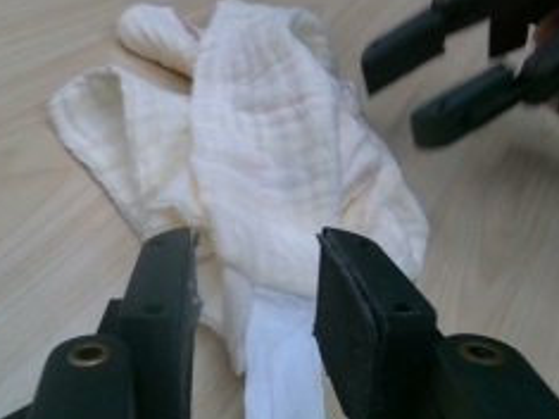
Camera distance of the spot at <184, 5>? 0.304m
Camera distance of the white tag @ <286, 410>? 0.157m
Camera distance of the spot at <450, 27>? 0.247m
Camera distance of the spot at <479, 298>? 0.239m
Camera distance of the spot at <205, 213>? 0.181m
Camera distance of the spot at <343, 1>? 0.385m
